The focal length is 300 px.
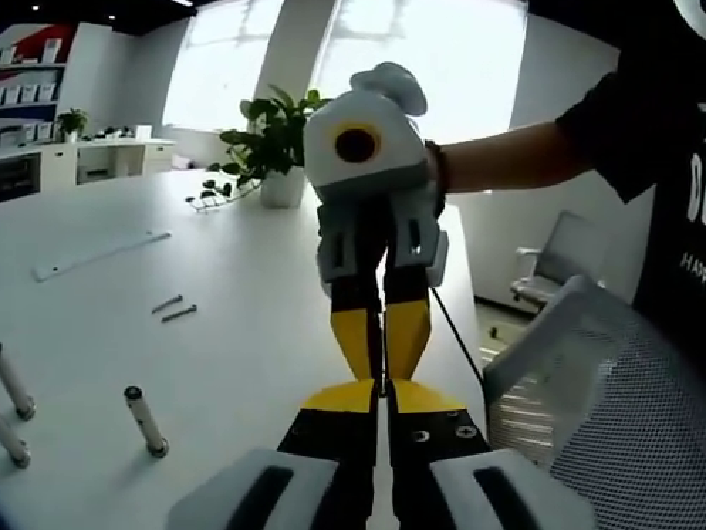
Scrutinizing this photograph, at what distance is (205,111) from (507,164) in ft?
12.301

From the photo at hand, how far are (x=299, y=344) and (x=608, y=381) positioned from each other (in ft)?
1.051

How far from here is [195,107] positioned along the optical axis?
118.29 inches

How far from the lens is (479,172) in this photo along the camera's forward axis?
26.9 cm

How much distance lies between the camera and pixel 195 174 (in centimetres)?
110.1

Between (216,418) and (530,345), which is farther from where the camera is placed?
(530,345)

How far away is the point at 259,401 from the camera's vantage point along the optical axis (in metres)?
0.236

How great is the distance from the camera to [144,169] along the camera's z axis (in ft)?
8.057

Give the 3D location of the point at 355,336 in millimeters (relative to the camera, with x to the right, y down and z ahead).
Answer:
(1, 35, 146)

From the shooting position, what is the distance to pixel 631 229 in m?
1.695

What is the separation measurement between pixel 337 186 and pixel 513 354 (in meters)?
0.281

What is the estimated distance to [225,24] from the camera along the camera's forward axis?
257.8 cm

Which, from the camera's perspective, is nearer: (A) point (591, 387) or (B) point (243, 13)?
(A) point (591, 387)

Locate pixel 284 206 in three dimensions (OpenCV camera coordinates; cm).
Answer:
(-20.3, -17.0, 86.3)

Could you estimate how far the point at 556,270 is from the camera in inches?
67.24

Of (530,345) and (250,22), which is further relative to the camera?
(250,22)

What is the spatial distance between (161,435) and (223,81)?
145.38 inches
